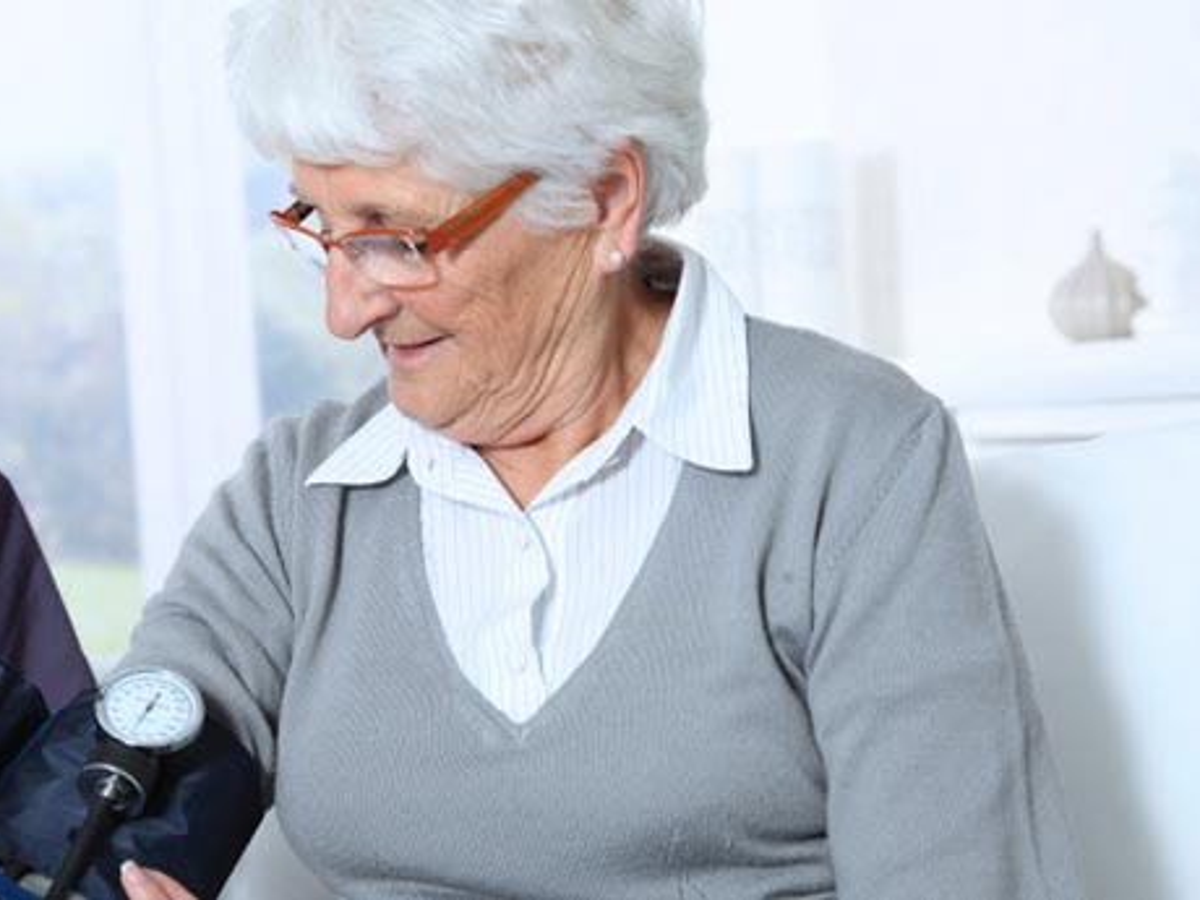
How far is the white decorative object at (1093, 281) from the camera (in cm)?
295.3
